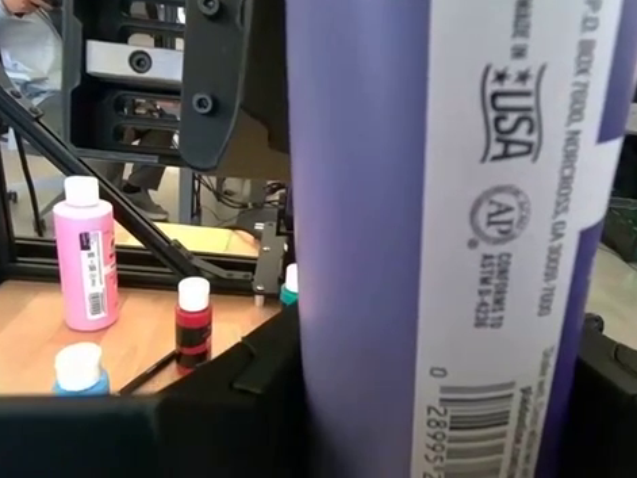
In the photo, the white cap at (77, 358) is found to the left of the gripper.
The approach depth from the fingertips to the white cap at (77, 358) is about one hundred sixty millimetres.
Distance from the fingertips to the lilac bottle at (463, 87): seventy-two millimetres.
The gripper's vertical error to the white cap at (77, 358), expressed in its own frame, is one hundred thirty-seven millimetres down.
